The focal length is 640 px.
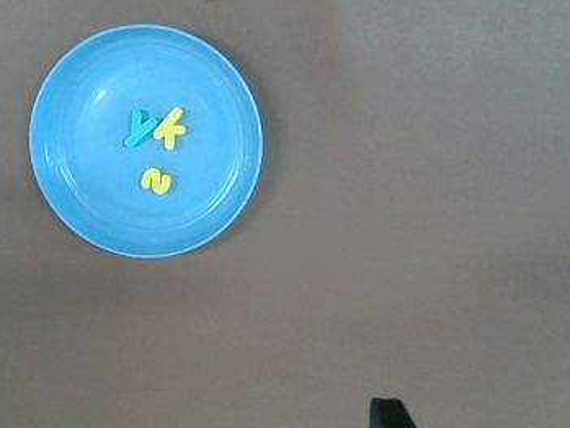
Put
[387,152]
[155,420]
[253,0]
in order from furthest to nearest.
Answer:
[155,420] > [387,152] > [253,0]

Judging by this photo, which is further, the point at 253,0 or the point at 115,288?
the point at 115,288

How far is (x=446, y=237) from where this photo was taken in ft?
1.896

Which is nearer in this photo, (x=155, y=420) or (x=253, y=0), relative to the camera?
(x=253, y=0)

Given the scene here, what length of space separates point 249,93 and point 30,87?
193 millimetres

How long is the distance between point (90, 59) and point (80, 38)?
0.026 m

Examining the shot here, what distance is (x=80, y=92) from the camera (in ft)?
1.712

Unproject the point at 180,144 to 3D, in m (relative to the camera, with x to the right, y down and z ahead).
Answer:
(-0.091, -0.060, 0.541)

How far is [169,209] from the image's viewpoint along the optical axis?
552mm

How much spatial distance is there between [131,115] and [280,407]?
30.3 centimetres

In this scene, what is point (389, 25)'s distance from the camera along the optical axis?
0.535m

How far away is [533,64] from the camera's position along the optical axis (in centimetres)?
54.9

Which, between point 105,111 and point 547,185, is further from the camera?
point 547,185

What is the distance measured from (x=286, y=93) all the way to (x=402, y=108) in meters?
0.100

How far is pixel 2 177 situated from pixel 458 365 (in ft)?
1.469

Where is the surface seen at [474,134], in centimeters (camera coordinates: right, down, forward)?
(16.2, -6.9, 55.9)

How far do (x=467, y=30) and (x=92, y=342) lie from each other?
0.434 meters

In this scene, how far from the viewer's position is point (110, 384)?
593mm

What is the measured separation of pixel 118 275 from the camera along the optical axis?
57.0 centimetres

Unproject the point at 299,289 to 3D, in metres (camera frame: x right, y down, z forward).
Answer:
(0.012, 0.068, 0.581)

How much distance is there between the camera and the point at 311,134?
0.551 meters

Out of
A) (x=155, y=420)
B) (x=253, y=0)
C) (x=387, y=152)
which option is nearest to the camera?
(x=253, y=0)

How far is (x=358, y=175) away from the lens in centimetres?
56.1
